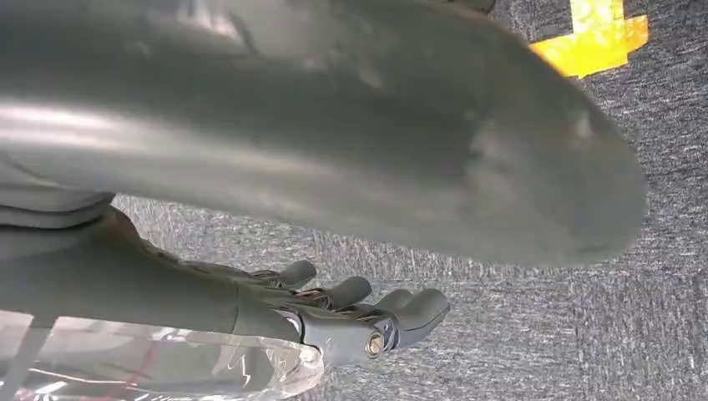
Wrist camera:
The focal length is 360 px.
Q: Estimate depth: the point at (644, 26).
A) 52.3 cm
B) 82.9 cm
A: A)
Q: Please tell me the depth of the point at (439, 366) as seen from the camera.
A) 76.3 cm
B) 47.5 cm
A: A)
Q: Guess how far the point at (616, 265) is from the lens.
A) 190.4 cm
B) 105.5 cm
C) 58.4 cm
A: C)
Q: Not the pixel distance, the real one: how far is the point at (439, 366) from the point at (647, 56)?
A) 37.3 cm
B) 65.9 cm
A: B)
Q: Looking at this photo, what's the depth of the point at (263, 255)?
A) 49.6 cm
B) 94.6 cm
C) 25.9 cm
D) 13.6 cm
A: B)
